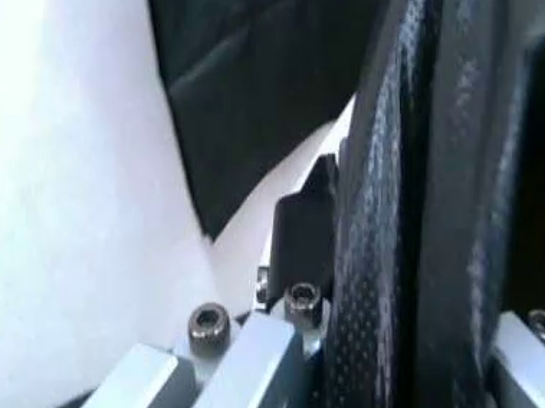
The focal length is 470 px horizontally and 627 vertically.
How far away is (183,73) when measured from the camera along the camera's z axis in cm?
32.8

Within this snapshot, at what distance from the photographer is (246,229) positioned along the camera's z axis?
49.5 centimetres

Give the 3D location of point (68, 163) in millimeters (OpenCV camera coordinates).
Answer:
(-166, -25, 389)

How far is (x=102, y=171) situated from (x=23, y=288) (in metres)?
0.107

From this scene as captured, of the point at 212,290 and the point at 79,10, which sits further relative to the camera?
the point at 212,290

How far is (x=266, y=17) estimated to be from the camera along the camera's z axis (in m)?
0.348

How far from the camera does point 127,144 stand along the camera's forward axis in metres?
0.401

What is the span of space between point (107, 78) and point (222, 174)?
0.106 m

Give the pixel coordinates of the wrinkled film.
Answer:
(422, 255)

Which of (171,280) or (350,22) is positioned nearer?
(350,22)

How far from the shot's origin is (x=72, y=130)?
379 mm

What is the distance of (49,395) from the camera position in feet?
1.584

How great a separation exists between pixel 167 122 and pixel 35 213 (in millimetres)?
121

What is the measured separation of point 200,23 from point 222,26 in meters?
0.017

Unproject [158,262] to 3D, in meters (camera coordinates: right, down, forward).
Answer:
(-0.110, 0.042, 0.466)

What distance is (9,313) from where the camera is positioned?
427 millimetres

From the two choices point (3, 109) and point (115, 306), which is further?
point (115, 306)

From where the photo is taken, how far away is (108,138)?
1.289 ft
